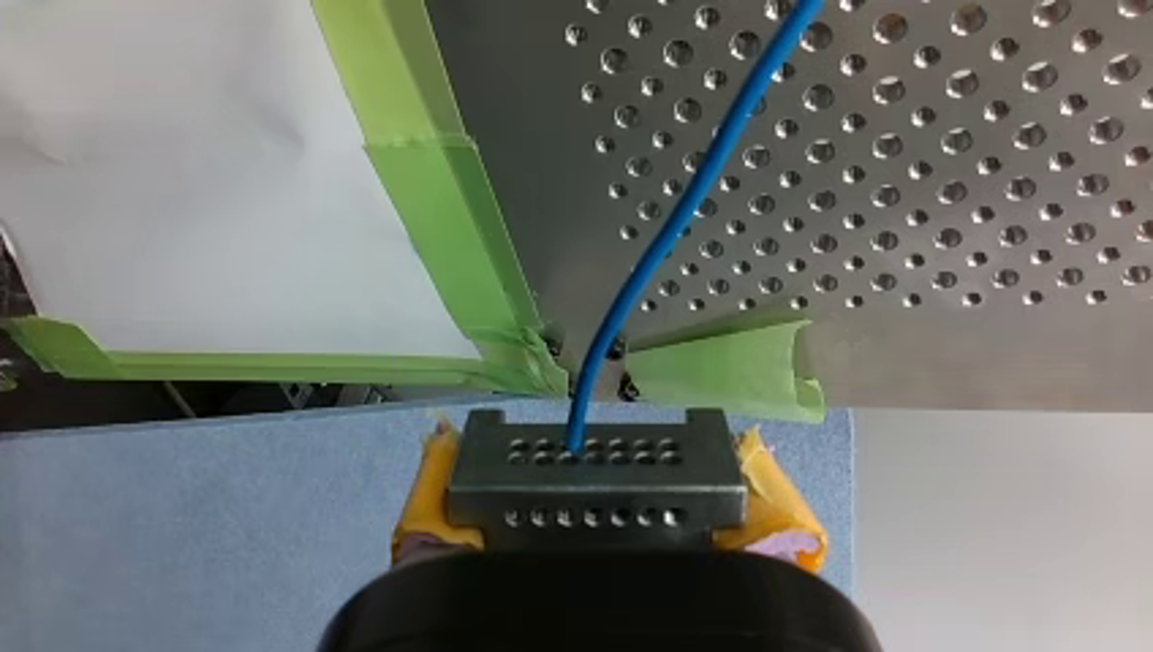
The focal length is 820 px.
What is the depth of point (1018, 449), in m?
0.55
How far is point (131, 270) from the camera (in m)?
0.41
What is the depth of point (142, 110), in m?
0.33
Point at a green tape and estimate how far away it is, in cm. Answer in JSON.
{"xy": [730, 373], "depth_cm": 35.4}
